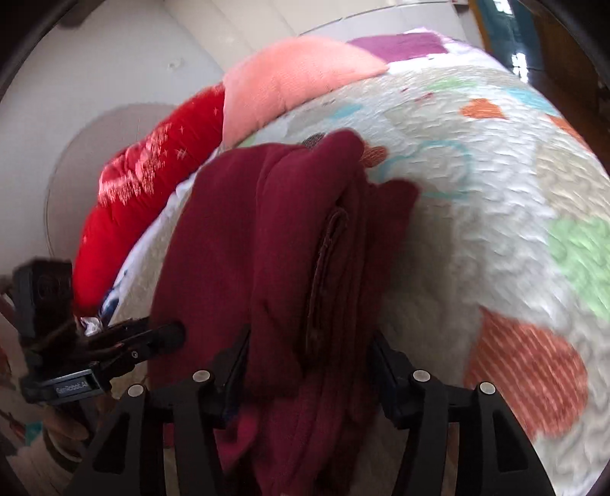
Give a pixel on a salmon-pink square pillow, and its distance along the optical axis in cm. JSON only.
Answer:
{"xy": [290, 80], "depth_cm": 37.3}

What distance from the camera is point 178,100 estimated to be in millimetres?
1319

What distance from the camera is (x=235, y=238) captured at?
13.8 centimetres

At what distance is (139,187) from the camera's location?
469 millimetres

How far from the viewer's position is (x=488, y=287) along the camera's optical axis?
0.103 metres

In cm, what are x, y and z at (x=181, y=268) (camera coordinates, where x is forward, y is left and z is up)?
(15.2, 8.9, 0.1)

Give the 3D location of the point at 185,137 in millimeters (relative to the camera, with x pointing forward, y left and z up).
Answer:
(517, 341, 374)

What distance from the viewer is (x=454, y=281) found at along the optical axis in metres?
0.117

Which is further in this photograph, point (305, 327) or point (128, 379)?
point (128, 379)

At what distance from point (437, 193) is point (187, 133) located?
25.95 inches

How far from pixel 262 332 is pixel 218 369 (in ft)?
0.076

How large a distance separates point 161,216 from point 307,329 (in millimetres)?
594

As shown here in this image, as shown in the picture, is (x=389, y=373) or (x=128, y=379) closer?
(x=389, y=373)

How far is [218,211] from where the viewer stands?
5.81 inches

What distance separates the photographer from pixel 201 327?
136 millimetres

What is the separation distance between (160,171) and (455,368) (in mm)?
686

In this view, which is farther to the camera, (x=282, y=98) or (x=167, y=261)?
(x=282, y=98)

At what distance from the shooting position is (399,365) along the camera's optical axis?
0.262 feet
